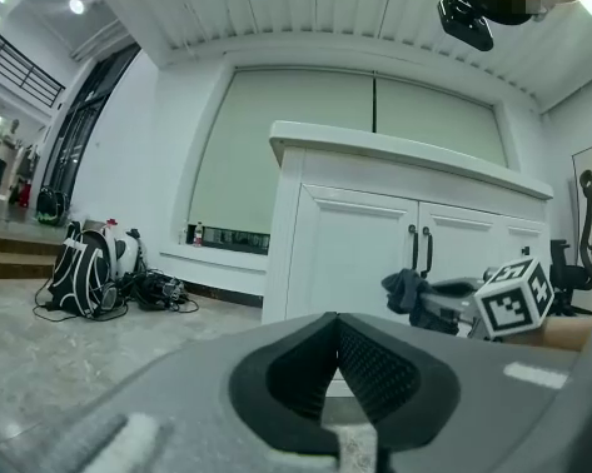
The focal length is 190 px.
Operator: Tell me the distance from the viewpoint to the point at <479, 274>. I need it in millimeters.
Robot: approximately 354 millimeters
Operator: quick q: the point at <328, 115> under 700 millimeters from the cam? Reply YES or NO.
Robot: NO
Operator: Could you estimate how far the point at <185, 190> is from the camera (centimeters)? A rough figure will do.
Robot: approximately 169 centimeters
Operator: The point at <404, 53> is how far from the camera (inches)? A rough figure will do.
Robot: approximately 49 inches
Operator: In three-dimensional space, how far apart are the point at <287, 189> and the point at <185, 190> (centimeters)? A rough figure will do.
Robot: approximately 167 centimeters
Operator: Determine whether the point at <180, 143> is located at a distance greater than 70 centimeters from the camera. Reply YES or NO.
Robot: YES
